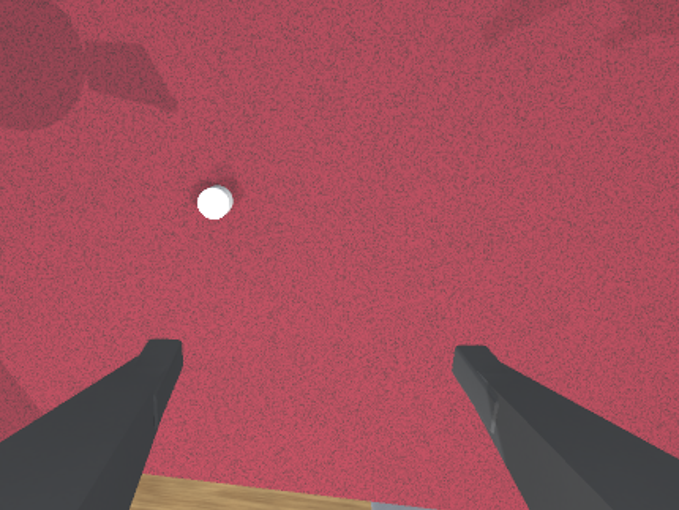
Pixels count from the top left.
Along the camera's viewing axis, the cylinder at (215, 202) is fifteen inches out.
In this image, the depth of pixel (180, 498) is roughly twenty-eight inches.
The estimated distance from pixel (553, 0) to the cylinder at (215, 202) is thirteen inches.
